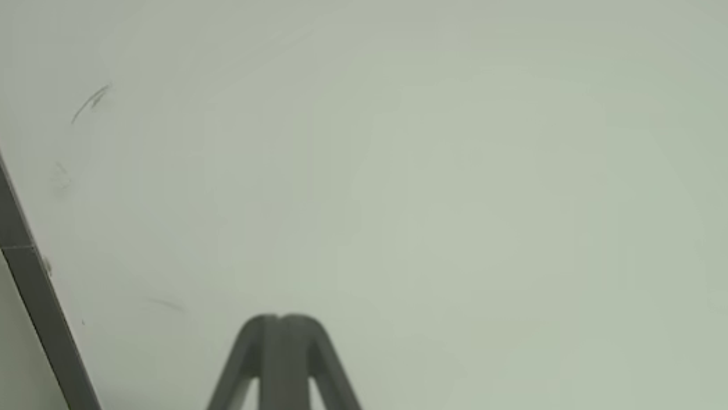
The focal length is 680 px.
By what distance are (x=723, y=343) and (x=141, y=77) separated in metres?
0.705

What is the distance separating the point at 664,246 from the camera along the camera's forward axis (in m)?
0.754

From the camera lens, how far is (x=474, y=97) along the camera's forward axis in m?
0.695

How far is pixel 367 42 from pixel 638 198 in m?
0.323

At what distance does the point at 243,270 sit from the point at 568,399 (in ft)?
1.397

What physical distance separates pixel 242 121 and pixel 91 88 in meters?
0.164

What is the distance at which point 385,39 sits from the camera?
67.0 cm

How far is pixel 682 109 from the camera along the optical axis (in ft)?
2.254

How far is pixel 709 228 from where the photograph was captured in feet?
2.430

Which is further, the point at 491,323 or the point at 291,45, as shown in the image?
the point at 491,323

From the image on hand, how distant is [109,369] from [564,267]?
0.597 meters

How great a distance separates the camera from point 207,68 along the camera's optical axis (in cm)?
68.5

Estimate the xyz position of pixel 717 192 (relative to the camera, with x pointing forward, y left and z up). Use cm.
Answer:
(72.4, -35.7, 1.1)

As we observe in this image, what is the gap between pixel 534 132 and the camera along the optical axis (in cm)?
71.0

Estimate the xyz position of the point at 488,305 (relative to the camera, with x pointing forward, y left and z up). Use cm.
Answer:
(80.7, -14.3, -11.8)

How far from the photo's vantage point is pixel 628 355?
31.85 inches

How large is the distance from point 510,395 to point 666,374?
17.9 centimetres

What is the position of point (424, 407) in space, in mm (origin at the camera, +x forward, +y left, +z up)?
(883, -78, -265)

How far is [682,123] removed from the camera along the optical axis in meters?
0.692
